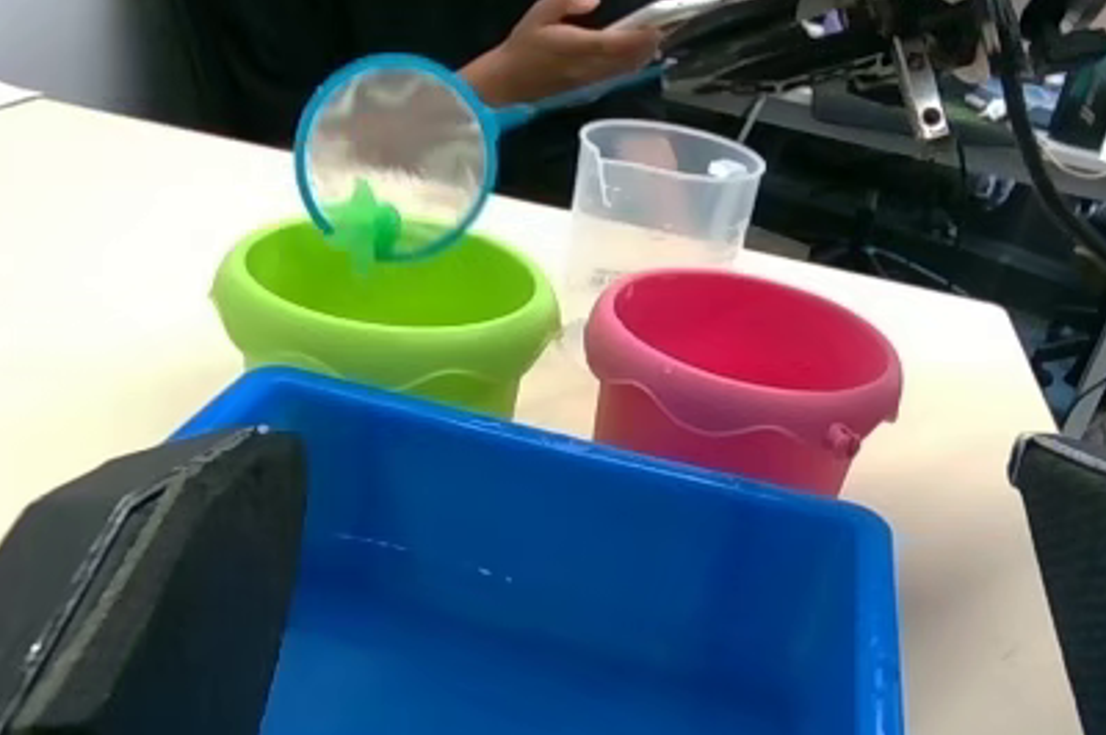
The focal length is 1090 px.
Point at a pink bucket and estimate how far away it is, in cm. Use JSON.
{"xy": [753, 338], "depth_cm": 40.0}
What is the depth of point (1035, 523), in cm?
9.6
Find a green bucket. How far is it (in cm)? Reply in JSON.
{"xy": [335, 330], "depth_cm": 33.5}
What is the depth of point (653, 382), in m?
0.347
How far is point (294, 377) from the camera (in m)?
0.322
